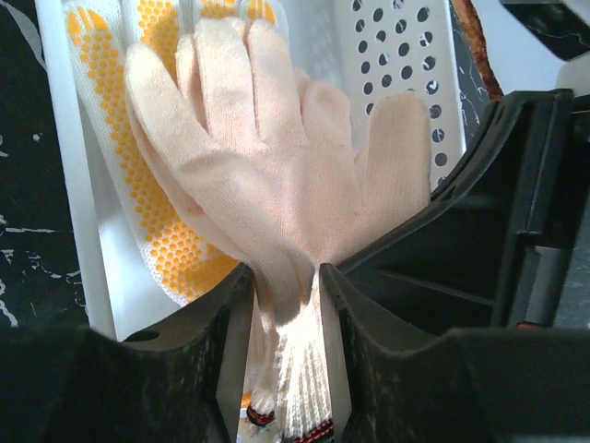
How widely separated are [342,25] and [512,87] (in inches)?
12.90

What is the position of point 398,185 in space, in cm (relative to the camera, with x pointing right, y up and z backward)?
(5.1, 1.8, -16.5)

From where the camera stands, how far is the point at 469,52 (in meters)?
0.40

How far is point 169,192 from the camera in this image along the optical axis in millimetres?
161

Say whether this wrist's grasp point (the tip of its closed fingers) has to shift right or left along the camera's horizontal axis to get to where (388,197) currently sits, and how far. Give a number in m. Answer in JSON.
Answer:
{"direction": "right", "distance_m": 0.047}

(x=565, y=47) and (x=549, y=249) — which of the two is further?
(x=565, y=47)

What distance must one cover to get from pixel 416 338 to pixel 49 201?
162mm

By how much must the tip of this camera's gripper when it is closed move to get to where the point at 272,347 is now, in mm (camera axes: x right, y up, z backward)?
(-6, -34, -4)

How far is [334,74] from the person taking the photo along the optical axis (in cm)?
26.6

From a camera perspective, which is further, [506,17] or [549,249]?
[506,17]

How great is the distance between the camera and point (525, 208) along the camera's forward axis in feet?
0.40

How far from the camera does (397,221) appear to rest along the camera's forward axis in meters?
0.16

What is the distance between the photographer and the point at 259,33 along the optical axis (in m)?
0.19

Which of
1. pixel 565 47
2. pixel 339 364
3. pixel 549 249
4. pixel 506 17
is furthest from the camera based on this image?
pixel 506 17

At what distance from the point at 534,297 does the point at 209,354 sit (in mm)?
115

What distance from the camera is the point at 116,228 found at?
0.566 feet

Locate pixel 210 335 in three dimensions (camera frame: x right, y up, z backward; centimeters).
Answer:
(-1.6, -2.3, -7.6)

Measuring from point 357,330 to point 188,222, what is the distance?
0.10 metres

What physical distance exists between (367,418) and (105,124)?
0.16m

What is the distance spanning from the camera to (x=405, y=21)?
230 millimetres

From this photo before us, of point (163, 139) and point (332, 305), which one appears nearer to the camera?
point (332, 305)

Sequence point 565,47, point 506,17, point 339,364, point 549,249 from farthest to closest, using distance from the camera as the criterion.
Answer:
point 506,17 → point 565,47 → point 549,249 → point 339,364

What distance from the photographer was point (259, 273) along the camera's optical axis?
0.15 metres

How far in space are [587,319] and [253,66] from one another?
174mm

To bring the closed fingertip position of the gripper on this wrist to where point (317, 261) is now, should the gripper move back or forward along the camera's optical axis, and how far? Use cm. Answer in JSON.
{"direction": "forward", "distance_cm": 2.2}

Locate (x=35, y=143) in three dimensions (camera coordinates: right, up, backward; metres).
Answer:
(-0.112, 0.036, -0.158)

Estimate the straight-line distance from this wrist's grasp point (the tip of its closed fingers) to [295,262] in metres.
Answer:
0.009
